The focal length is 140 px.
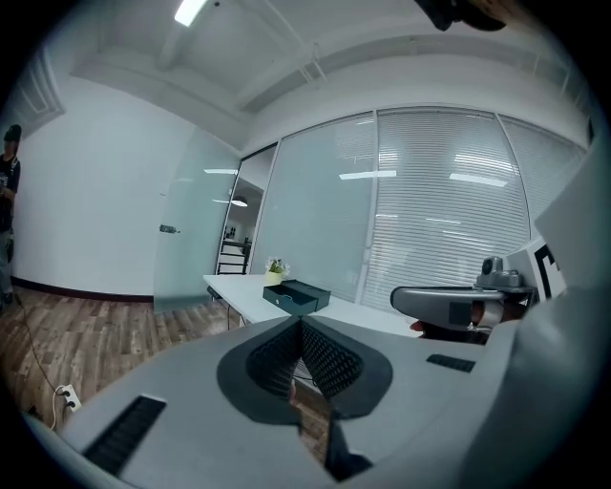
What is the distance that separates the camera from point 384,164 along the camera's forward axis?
0.91 metres

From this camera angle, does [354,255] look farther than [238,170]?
No

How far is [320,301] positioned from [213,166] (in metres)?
2.33

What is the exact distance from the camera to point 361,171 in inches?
39.72

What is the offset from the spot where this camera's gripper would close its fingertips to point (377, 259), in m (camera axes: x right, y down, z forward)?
(0.460, 0.037, 0.761)

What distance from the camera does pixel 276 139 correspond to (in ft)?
5.44

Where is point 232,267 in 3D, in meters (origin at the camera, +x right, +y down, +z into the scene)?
(-1.456, 0.455, 2.695)

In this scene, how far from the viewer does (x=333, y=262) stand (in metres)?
1.04

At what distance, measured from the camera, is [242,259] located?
2.85m

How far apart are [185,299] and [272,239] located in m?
1.67

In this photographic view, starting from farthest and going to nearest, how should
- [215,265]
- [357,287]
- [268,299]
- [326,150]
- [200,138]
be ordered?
1. [215,265]
2. [200,138]
3. [326,150]
4. [357,287]
5. [268,299]

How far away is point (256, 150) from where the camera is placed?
6.257ft

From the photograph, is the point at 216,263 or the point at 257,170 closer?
the point at 216,263

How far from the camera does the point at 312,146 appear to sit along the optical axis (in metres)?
1.31

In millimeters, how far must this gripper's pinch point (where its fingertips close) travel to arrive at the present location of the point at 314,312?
611

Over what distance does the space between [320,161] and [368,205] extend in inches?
25.83

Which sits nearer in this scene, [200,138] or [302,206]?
[302,206]

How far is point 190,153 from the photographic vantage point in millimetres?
1440

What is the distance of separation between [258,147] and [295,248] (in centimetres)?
175.4

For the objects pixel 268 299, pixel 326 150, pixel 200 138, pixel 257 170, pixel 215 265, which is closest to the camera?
pixel 268 299

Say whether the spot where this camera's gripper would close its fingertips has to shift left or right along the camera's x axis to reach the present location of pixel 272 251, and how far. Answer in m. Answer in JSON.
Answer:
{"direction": "left", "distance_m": 0.327}

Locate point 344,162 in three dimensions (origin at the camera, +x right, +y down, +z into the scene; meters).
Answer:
(0.329, -0.697, 1.098)

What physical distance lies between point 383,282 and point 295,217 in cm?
89.0

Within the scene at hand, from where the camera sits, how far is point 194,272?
1.78 metres

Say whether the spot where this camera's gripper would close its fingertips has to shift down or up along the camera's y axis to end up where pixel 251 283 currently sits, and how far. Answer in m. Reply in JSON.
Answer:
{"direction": "down", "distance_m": 0.200}

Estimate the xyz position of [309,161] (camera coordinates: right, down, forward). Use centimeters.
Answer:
(4.6, -82.2, 130.2)

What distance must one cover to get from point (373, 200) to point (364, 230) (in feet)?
0.74
